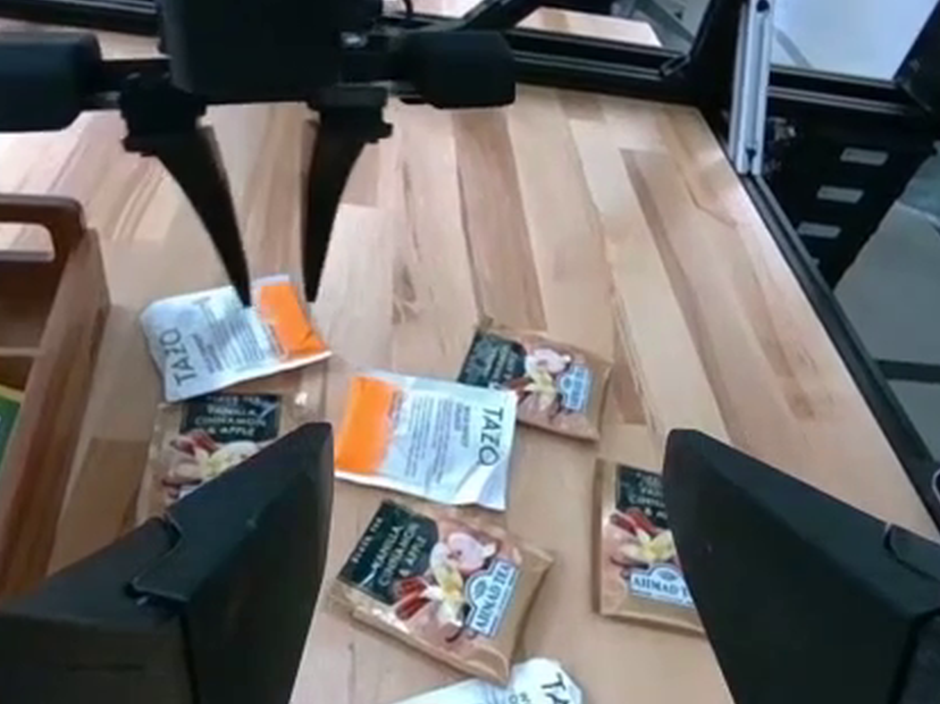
Please report the left/right offset of the orange-and-white sachet seen at column 237, row 337 from the gripper. I need it in inches.
Answer:
Left by 4.6 inches.
Along the viewing direction, how far away is the orange-and-white sachet seen at column 237, row 337 (inches)?
Answer:
14.6 inches.
